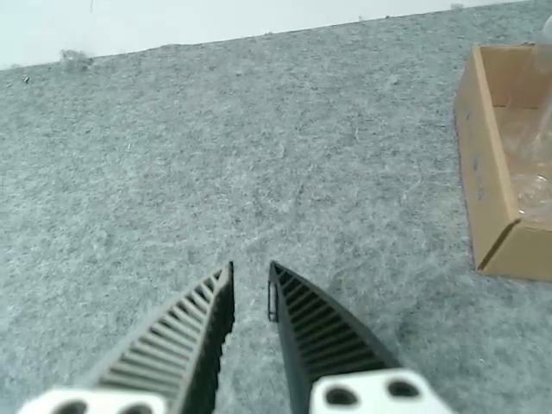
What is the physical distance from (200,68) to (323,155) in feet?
0.63

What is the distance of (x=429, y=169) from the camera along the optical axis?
11.67 inches

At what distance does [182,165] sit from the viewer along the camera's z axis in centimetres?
32.5

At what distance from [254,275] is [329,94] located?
0.663ft

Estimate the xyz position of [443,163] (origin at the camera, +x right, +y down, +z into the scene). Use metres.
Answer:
(0.130, -0.037, 0.300)

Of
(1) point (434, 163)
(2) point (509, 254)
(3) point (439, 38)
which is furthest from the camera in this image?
(3) point (439, 38)

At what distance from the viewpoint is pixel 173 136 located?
1.149 ft

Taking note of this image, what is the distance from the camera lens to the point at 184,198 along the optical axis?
0.994 ft

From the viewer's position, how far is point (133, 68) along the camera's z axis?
1.417 ft

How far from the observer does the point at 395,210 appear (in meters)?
0.28

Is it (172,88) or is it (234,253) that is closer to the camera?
(234,253)

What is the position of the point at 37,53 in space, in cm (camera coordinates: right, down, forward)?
(-29.9, -19.8, 49.0)

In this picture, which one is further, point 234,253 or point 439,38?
point 439,38

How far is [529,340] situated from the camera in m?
0.21

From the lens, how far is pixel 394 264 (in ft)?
0.82

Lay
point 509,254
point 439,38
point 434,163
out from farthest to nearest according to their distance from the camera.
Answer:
point 439,38 > point 434,163 > point 509,254

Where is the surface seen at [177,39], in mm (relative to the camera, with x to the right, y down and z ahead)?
(-121, -213, 484)

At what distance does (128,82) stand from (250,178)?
20.7 centimetres

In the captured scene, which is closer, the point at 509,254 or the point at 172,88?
the point at 509,254

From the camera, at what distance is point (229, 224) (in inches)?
11.11

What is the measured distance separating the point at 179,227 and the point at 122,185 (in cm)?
7.2

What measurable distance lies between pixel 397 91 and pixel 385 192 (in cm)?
12.7

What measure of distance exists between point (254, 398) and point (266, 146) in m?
0.20
